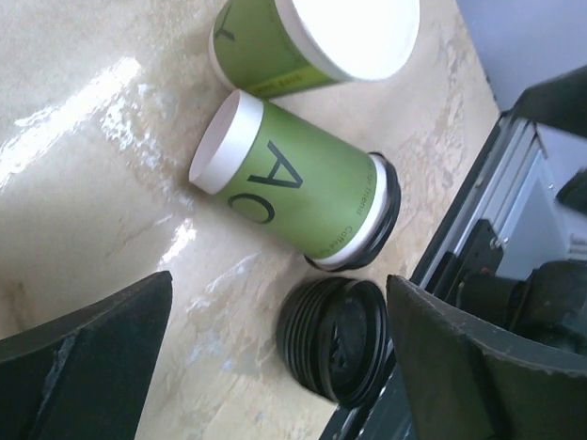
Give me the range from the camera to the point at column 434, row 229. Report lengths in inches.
15.9
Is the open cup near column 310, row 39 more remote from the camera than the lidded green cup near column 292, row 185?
No
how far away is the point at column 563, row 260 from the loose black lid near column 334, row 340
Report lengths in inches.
9.9
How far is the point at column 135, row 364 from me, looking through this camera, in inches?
4.5
